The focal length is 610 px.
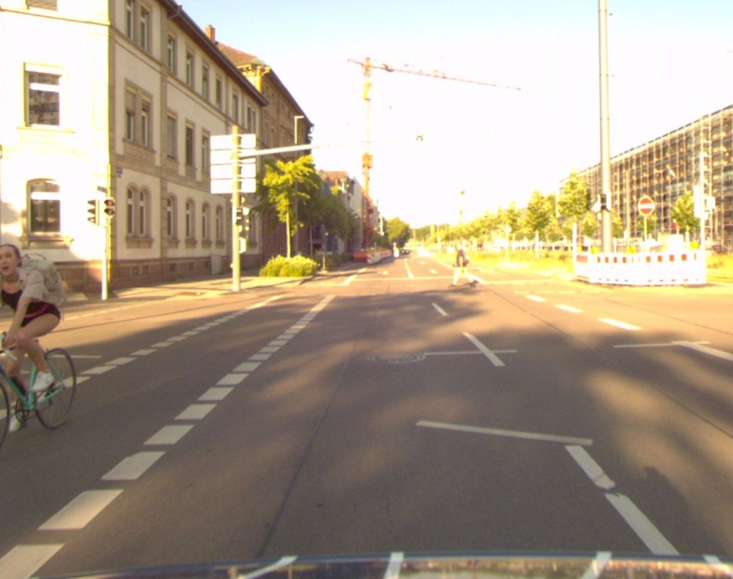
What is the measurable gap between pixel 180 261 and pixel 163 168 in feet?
15.6

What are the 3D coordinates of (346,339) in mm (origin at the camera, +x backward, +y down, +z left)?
(-10850, 857, 323)

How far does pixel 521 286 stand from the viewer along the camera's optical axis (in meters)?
22.0

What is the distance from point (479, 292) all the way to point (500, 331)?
927 cm

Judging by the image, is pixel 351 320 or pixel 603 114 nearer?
pixel 351 320

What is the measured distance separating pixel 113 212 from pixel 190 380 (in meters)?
13.4

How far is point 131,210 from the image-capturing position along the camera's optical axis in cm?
2398

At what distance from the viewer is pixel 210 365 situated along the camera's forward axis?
8743mm

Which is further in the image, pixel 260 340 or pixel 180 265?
pixel 180 265

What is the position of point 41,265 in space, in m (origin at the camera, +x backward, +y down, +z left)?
(-21.45, -0.88, 11.01)

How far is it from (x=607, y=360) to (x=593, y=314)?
211 inches

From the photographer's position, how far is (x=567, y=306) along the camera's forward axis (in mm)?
14958

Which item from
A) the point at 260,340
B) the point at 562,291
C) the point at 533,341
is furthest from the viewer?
the point at 562,291

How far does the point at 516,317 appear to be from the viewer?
13.4 metres

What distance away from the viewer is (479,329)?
11385 millimetres

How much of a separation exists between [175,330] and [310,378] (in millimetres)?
5970

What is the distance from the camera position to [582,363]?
7999 mm

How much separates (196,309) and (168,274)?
10661 millimetres

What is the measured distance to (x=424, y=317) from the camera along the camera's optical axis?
1395 centimetres

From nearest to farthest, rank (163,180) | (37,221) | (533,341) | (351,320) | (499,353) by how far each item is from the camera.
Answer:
1. (499,353)
2. (533,341)
3. (351,320)
4. (37,221)
5. (163,180)

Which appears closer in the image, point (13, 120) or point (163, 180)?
point (13, 120)

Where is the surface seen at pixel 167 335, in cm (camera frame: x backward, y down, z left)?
(-1188, 84, 373)

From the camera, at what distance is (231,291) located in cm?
2336
